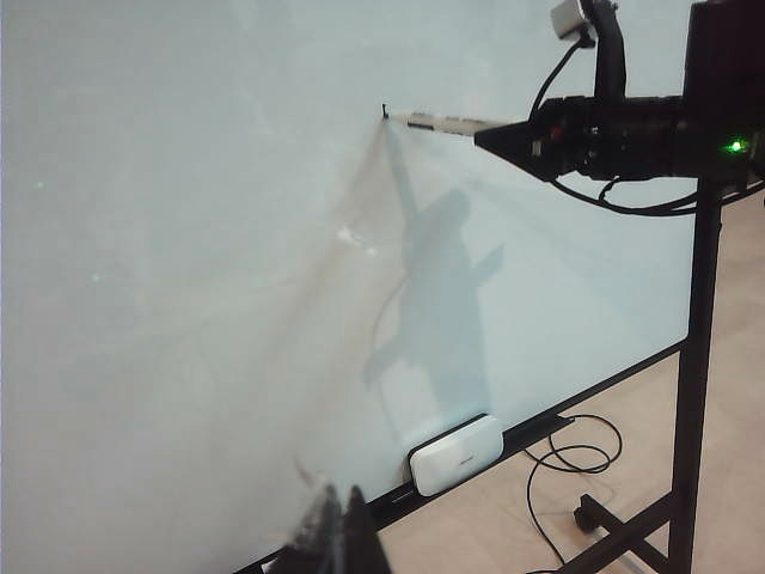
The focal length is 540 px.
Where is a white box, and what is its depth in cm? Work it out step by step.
Position in the image: (454, 452)
Edges: (412, 479), (501, 431)
Apparent size = √((501 - 412)² + (479 - 431)²) = 101 px
True size ≈ 13.2 cm
Distance from the camera = focal length · true size / apparent size = 540 · 13.2 / 101 = 70.6 cm
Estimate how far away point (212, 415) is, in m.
0.54
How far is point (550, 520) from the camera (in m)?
1.42
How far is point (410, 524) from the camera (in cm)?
149.2
